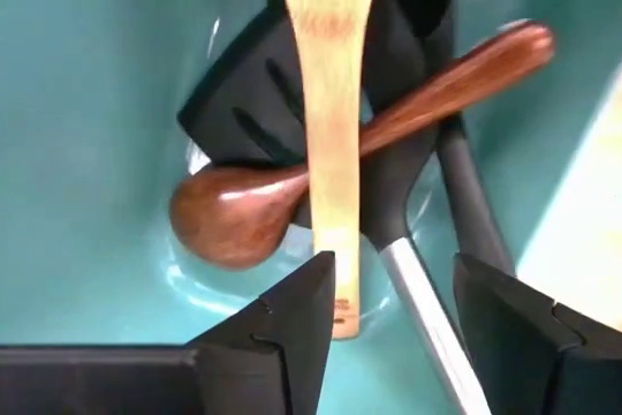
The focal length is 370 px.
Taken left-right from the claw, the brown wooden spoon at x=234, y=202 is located 2.8 inches left.
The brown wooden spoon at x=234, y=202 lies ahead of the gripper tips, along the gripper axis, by 2.7 inches.
